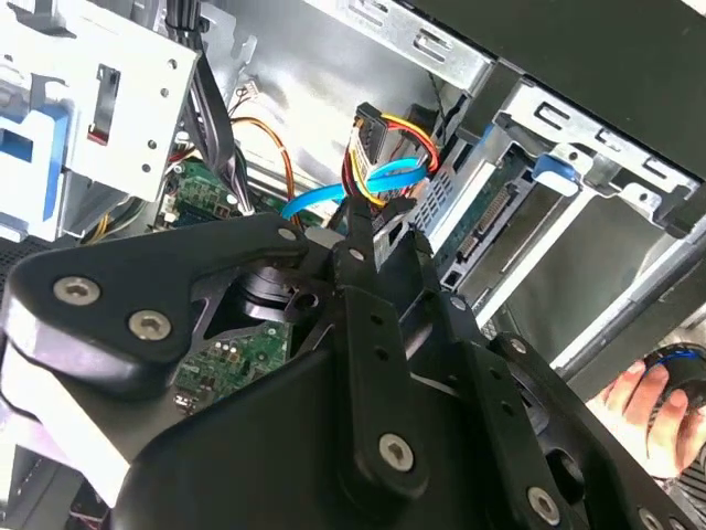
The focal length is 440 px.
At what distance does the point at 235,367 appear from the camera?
0.422m

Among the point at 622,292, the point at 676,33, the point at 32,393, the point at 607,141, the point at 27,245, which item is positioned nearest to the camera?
the point at 32,393

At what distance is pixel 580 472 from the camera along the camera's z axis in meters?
0.091

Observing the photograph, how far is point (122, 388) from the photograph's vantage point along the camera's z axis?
0.209 ft

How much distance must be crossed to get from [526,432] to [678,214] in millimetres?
133

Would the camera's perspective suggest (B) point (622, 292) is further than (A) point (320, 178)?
No

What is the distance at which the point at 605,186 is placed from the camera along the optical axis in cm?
17.6

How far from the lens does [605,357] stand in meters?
0.196

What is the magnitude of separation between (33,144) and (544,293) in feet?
0.875

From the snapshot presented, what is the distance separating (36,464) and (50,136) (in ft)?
1.007

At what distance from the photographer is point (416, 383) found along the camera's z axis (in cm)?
8.9

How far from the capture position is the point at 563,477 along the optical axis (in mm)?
94

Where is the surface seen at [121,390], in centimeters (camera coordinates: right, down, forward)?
(-3.4, 1.9, 6.4)

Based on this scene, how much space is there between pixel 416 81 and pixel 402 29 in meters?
0.177

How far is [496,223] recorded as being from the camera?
185mm

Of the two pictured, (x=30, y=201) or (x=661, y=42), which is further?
(x=30, y=201)

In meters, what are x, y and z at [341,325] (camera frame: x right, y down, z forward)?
(-0.002, 0.012, 0.088)

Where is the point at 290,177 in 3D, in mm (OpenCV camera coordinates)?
(-41, -59, 301)

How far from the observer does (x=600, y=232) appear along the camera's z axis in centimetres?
24.0

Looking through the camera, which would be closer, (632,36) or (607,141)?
(632,36)

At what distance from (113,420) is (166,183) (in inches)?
11.36

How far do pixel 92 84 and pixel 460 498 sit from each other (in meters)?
0.165

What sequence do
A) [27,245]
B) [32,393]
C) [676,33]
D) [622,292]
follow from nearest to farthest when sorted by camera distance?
[32,393] → [676,33] → [622,292] → [27,245]
